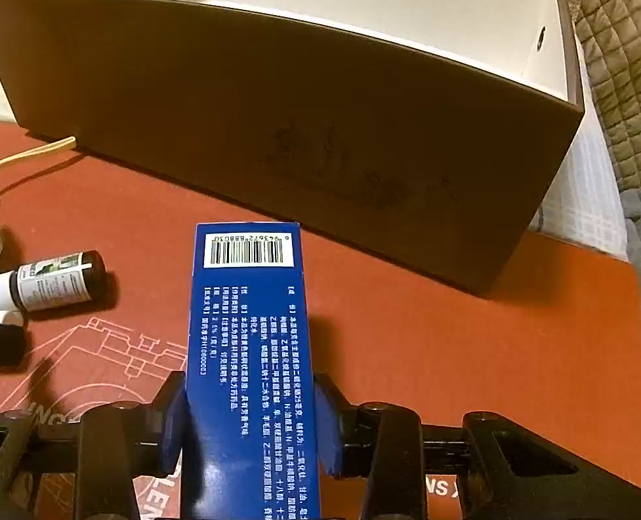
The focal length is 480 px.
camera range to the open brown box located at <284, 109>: 20.6 cm
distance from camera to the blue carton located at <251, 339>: 13.5 cm
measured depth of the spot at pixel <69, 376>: 20.1 cm
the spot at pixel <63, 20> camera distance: 20.6 cm
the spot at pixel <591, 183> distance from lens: 31.0 cm
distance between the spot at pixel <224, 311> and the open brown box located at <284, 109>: 10.5 cm
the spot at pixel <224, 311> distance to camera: 13.9 cm
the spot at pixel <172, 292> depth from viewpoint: 23.6 cm
